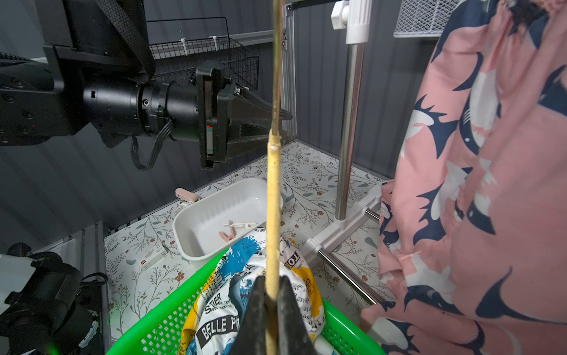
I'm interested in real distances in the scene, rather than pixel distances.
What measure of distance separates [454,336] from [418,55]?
0.50m

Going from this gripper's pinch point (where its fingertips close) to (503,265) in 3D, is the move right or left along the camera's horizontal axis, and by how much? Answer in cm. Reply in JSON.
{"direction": "right", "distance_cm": 15.1}

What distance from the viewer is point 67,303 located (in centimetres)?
28.8

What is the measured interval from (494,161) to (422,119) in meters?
0.18

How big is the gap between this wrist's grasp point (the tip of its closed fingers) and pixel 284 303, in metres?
0.02

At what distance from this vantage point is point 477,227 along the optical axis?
151 millimetres

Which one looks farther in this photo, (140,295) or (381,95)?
(381,95)

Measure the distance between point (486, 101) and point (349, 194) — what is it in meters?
0.38

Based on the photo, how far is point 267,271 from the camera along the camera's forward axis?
0.08 meters

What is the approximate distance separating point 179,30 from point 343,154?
1.719ft

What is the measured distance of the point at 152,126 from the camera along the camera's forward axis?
193mm

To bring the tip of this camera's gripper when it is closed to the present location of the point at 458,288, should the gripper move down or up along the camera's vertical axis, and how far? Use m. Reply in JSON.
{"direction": "down", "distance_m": 0.044}

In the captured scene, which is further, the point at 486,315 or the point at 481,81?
the point at 481,81

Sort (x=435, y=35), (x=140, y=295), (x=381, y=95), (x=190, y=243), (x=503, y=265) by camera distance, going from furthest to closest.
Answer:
(x=381, y=95), (x=190, y=243), (x=140, y=295), (x=435, y=35), (x=503, y=265)

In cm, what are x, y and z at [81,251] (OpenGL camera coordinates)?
(-47.9, -18.0, -49.2)

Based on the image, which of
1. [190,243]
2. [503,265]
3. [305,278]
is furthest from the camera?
[190,243]

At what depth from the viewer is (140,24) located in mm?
172

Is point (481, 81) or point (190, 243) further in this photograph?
point (190, 243)

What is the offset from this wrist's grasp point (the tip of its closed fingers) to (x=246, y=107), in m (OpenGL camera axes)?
(-0.027, 0.109, -0.090)

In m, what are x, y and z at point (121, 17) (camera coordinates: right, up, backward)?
(-0.120, 0.115, -0.155)

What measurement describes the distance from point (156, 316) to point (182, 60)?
55.4 centimetres

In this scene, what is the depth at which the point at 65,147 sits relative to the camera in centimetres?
47.2

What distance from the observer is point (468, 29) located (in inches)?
9.48

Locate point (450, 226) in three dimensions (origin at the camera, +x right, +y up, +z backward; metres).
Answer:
(0.210, -0.058, -0.237)

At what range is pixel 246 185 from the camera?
54.5cm

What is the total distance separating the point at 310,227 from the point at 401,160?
0.803ft

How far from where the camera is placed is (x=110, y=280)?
16.78 inches
